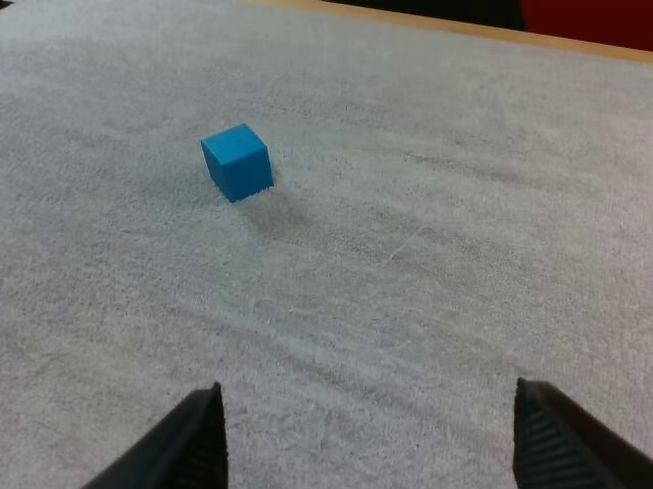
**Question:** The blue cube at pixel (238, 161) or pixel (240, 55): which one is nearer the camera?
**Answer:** the blue cube at pixel (238, 161)

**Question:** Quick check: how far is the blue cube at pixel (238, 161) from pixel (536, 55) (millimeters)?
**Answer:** around 347 mm

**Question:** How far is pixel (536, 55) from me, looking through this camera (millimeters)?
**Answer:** around 636 mm

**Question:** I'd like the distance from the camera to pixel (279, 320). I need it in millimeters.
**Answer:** around 408 mm

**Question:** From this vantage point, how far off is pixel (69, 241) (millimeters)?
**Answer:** around 473 mm

